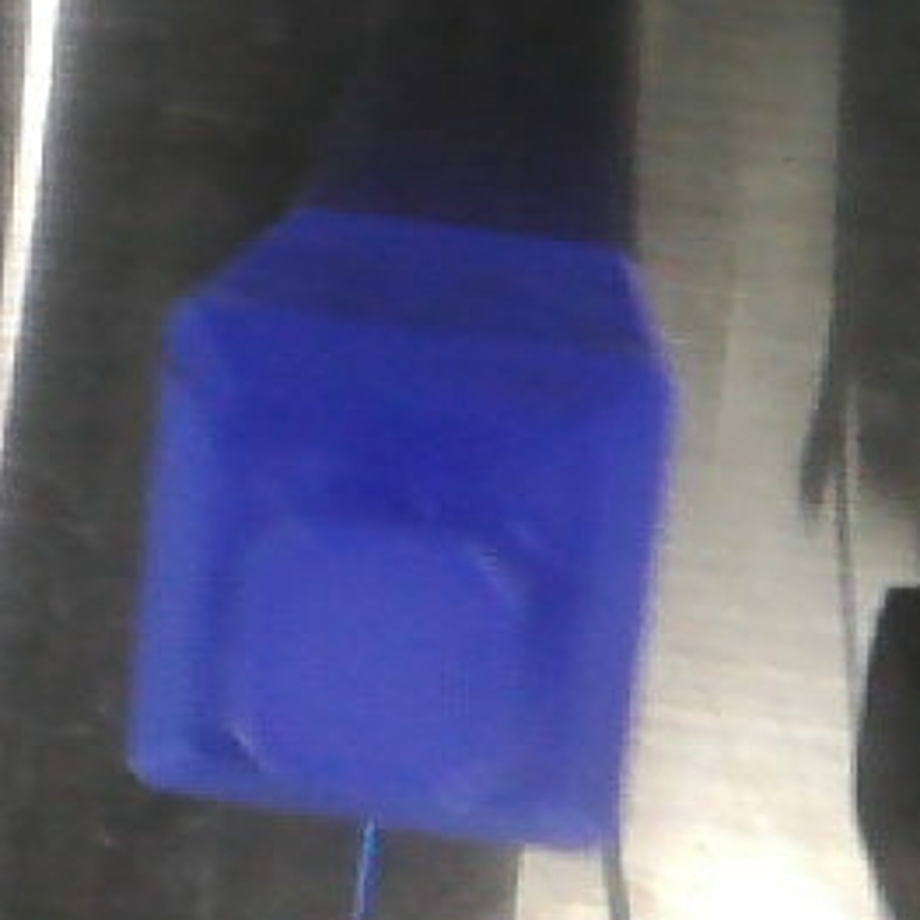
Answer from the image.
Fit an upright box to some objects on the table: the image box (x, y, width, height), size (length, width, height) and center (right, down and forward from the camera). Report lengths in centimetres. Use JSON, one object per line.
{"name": "blue cube", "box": [129, 210, 543, 637], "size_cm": [4.3, 4.1, 8.3], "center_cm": [-0.4, 0.0, 18.1]}

